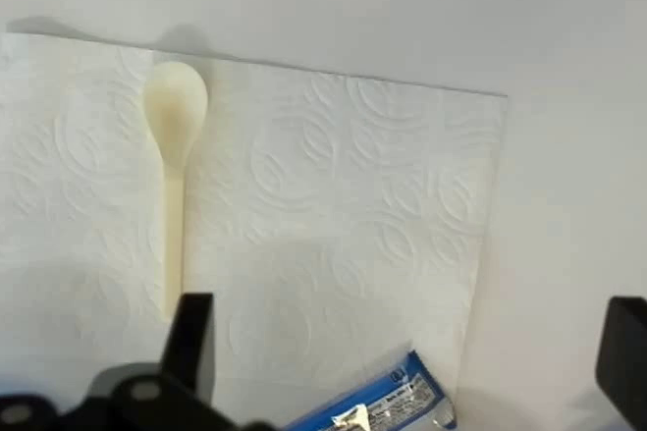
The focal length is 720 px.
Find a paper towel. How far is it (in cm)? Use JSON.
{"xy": [340, 177], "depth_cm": 40.0}
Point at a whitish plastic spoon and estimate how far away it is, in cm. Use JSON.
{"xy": [174, 93], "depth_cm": 39.1}
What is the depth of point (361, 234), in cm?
40.5
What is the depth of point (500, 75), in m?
0.388
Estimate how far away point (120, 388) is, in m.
0.116
